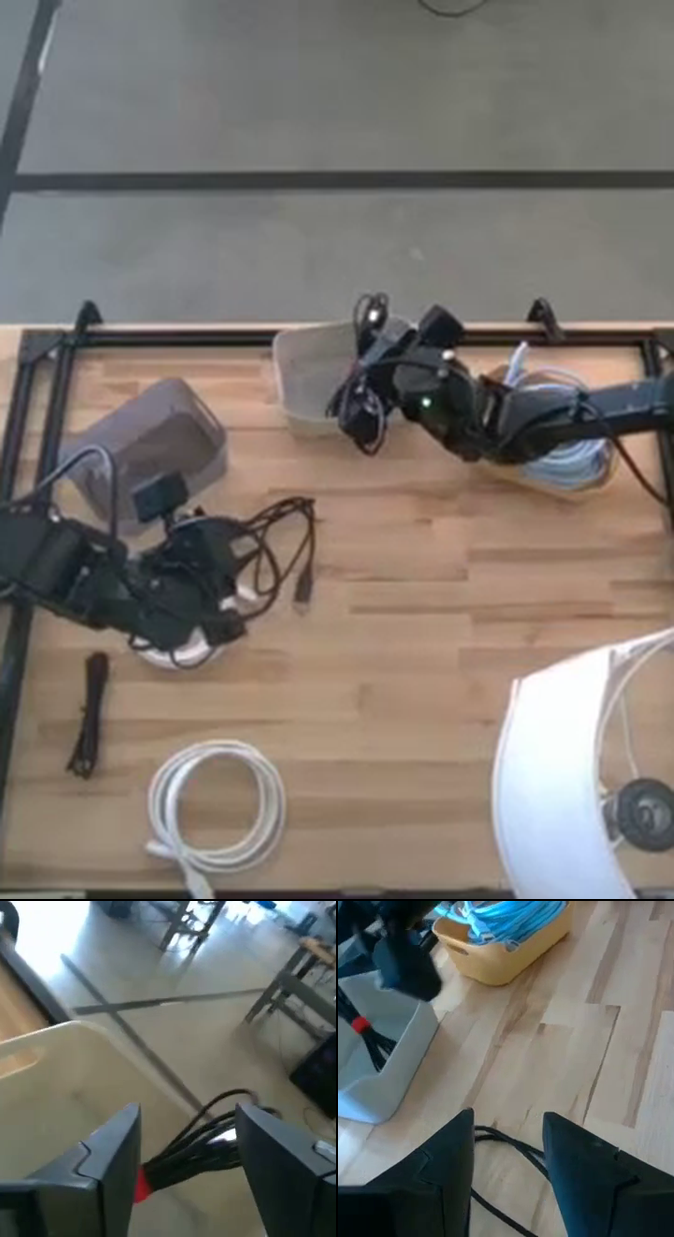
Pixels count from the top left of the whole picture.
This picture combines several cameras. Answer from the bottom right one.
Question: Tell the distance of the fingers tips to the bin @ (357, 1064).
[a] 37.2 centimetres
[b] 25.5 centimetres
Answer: a

